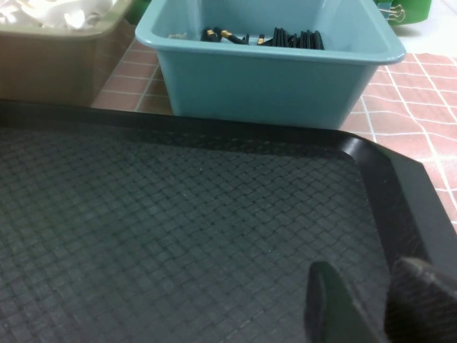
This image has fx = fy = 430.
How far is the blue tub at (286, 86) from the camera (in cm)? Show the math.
Physical span ≈ 19.6 cm
Edges: (160, 64), (389, 64)
Apparent span = 389 - 160 = 229 px
Depth = focal length * physical span / apparent span = 430 * 19.6 / 229 = 36.8 cm
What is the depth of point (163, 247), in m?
0.297
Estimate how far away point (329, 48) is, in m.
0.562
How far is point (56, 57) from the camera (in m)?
0.392
